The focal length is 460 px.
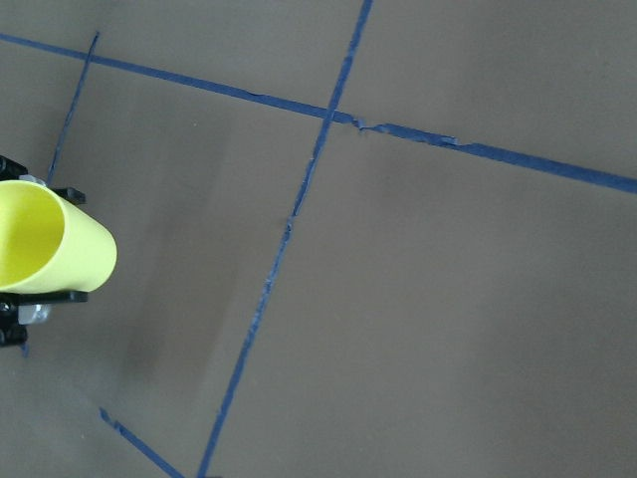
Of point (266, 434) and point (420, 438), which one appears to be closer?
point (420, 438)

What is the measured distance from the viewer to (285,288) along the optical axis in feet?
1.445

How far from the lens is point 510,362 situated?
342mm

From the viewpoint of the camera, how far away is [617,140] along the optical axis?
0.327 metres

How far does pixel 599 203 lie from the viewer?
327 mm

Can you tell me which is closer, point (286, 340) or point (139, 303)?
point (286, 340)

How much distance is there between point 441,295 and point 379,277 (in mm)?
55

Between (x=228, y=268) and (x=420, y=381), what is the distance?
0.221 m

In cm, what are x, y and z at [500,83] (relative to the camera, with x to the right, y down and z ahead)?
(14.5, -12.4, 37.0)

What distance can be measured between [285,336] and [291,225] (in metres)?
0.105

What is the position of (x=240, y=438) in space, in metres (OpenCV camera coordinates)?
(-0.076, 0.194, 0.443)

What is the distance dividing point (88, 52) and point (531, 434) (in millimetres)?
687

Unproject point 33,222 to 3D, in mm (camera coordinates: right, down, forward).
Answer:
(-200, -10, 321)

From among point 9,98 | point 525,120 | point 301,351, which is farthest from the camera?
point 9,98

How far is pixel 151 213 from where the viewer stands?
1.759ft

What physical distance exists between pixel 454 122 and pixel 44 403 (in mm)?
591

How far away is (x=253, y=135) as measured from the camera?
0.481 metres

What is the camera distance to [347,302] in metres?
0.408

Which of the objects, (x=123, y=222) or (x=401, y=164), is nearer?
(x=401, y=164)

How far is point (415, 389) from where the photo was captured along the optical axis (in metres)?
0.371

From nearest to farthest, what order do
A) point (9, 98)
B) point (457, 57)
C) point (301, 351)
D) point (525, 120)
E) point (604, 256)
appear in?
1. point (604, 256)
2. point (525, 120)
3. point (457, 57)
4. point (301, 351)
5. point (9, 98)

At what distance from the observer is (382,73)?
0.420 meters

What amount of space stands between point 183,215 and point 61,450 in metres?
0.332
